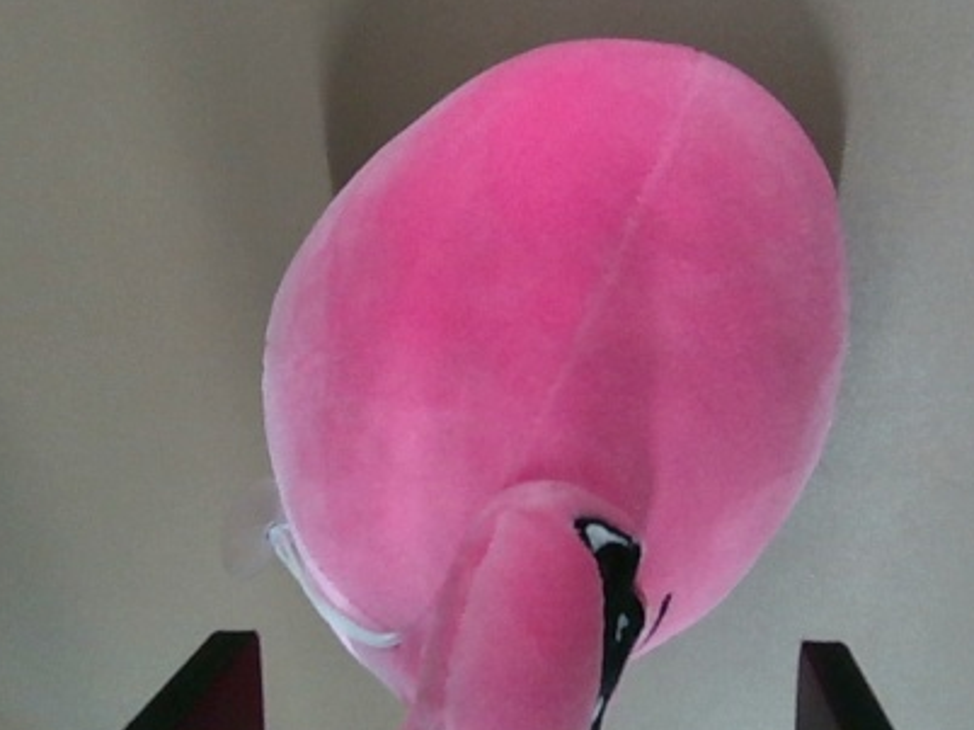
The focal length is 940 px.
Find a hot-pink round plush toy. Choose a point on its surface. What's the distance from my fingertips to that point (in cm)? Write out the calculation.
Where the fingertips would meet: pixel (529, 700), depth ~ 16.4 cm
Hot-pink round plush toy: pixel (558, 328), depth ~ 18.2 cm
Forward = object depth - fingertip depth = 18.2 - 16.4 = 1.8 cm
Right of the fingertips ~ 0.5 cm
Down from the fingertips ~ -6.5 cm
Total distance = sqrt(forward**2 + right**2 + down**2) = sqrt(1.8**2 + 0.5**2 + (-6.5)**2) = 6.8 cm
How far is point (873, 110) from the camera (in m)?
0.25
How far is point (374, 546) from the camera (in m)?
0.19
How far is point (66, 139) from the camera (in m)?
0.33
